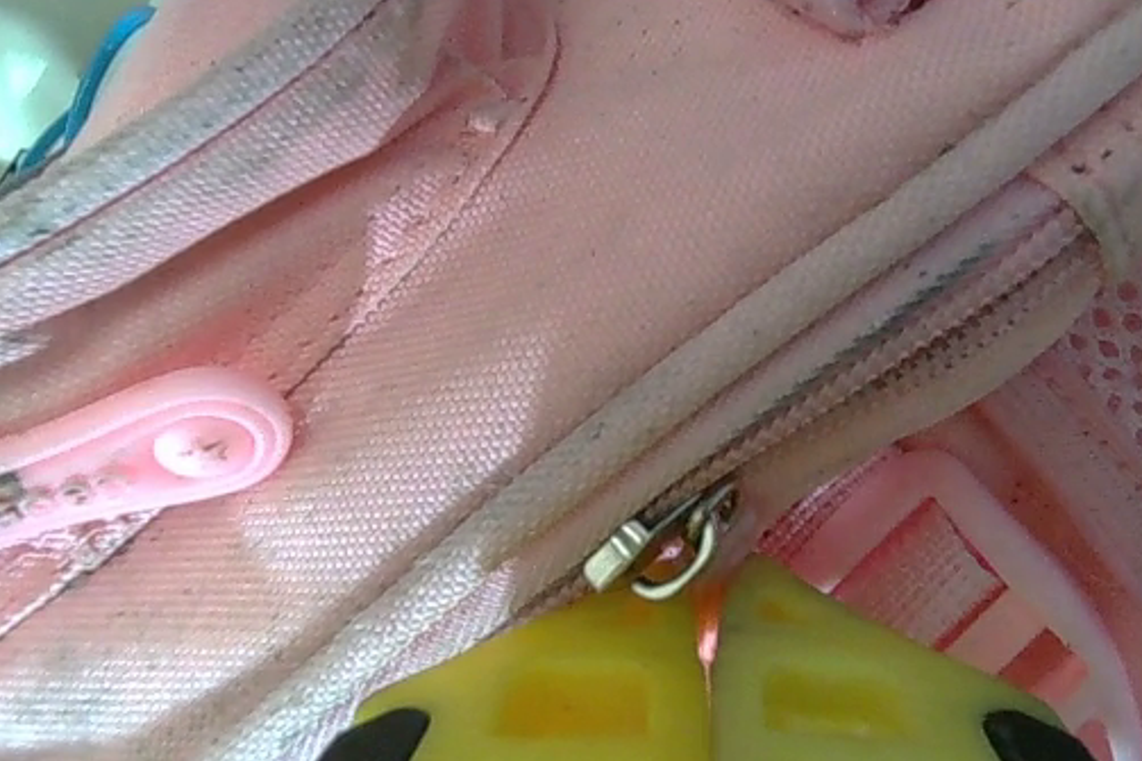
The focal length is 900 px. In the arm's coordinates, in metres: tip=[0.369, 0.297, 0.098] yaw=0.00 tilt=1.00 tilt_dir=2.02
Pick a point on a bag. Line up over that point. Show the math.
Bag: at (575, 237)
Going straight down, the gripper lands at: (707, 612)
Offset right in the picture ~ 0.000 m
Offset up in the picture ~ 0.034 m
Picture right, in the arm's axes = (cos(yaw), sin(yaw)) = (cos(0.00), sin(0.00)) = (1.000, 0.000)
Picture up, in the arm's axes = (-sin(yaw), cos(yaw)) = (0.000, 1.000)
Move = offset right * picture right + offset up * picture up = 0.000 * (1.000, 0.000) + 0.034 * (0.000, 1.000) = (0.000, 0.034) m
Target = tip + move = (0.369, 0.297) + (0.000, 0.034) = (0.369, 0.331) m
Length of the move = sqrt(0.000**2 + 0.034**2) = 0.034 m
Lined up before the move (within 0.02 m)? 0.034 >= 0.02, so no
